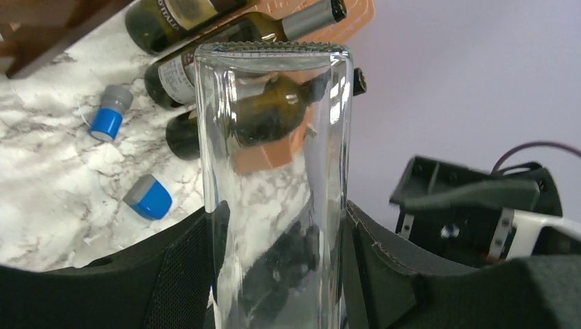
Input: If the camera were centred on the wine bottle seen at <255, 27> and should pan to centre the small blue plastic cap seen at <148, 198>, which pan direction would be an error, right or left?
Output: Right.
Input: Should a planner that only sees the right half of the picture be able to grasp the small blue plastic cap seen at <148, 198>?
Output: No.
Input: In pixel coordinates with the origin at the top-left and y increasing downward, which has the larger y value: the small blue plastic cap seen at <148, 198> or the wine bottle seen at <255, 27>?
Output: The small blue plastic cap.
